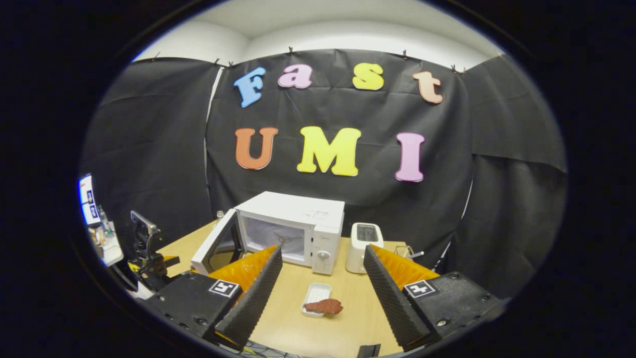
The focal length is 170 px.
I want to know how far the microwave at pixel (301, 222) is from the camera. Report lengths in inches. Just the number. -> 20.6
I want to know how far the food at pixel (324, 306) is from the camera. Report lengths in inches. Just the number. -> 13.3
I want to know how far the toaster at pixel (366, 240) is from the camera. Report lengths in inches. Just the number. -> 21.9
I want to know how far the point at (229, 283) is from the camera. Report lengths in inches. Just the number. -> 2.5
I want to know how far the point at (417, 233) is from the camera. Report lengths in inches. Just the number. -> 32.5
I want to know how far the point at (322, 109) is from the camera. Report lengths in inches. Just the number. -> 36.1
